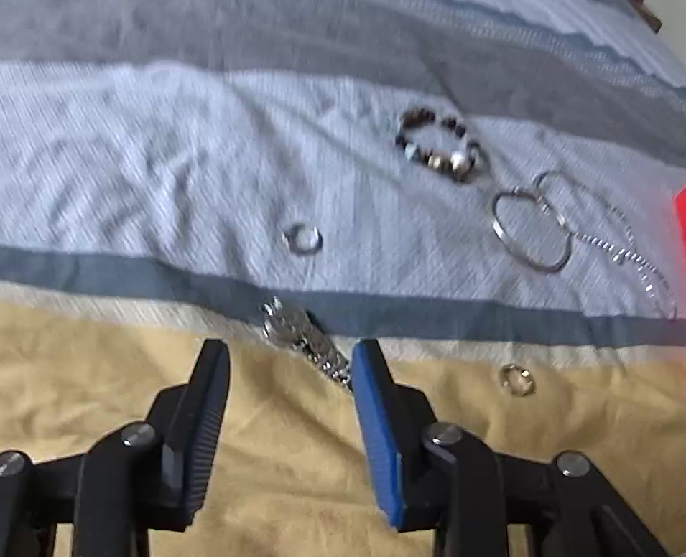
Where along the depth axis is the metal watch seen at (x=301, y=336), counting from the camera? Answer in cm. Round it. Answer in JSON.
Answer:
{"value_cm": 21}
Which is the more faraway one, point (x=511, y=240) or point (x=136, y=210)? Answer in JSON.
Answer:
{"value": "point (x=511, y=240)"}
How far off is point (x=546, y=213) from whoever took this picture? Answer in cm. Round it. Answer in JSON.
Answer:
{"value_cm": 30}
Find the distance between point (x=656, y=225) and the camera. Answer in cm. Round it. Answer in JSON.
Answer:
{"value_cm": 33}
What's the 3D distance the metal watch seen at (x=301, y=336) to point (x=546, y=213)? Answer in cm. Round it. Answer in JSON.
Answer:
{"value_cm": 21}
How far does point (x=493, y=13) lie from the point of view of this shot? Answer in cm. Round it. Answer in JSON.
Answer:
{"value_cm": 47}
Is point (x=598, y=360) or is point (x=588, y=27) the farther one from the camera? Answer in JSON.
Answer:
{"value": "point (x=588, y=27)"}
